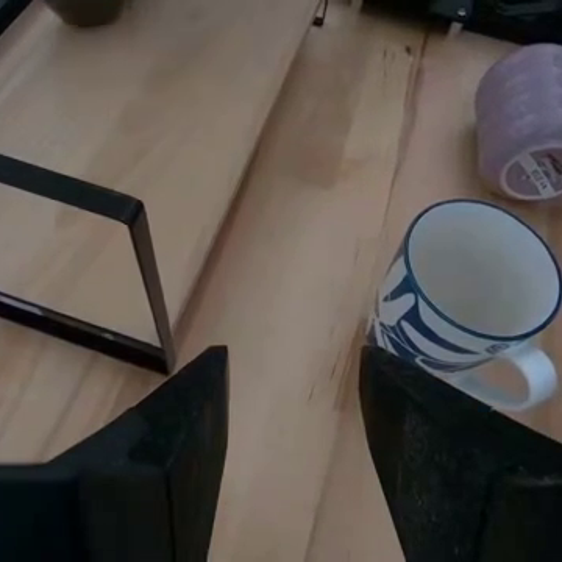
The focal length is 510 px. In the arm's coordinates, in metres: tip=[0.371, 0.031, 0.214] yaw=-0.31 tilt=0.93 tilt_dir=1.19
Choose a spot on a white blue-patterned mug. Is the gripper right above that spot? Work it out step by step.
White blue-patterned mug: at (469, 297)
Spot straight below the gripper: (241, 525)
Gap right in the image ≈ 0.108 m
Gap up in the image ≈ 0.090 m
Image right, in the arm's axes = (cos(yaw), sin(yaw)) = (cos(-0.31), sin(-0.31)) = (0.952, -0.305)
Image up, in the arm's axes = (-sin(yaw), cos(yaw)) = (0.305, 0.952)
Move = gap right * image right + gap up * image up = 0.108 * (0.952, -0.305) + 0.090 * (0.305, 0.952) = (0.130, 0.053) m
New position = tip + move = (0.371, 0.031) + (0.130, 0.053) = (0.501, 0.084) m
Length of the move = sqrt(0.130^2 + 0.053^2) = 0.140 m
Lined up (within 0.02 m)? 0.140 >= 0.02, so no
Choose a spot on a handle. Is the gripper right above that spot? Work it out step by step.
Handle: at (531, 361)
Spot straight below the gripper: (241, 525)
Gap right in the image ≈ 0.138 m
Gap up in the image ≈ 0.061 m
Image right, in the arm's axes = (cos(yaw), sin(yaw)) = (cos(-0.31), sin(-0.31)) = (0.952, -0.305)
Image up, in the arm's axes = (-sin(yaw), cos(yaw)) = (0.305, 0.952)
Move = gap right * image right + gap up * image up = 0.138 * (0.952, -0.305) + 0.061 * (0.305, 0.952) = (0.150, 0.016) m
New position = tip + move = (0.371, 0.031) + (0.150, 0.016) = (0.521, 0.047) m
Length of the move = sqrt(0.150^2 + 0.016^2) = 0.151 m
Lined up (within 0.02 m)? 0.151 >= 0.02, so no
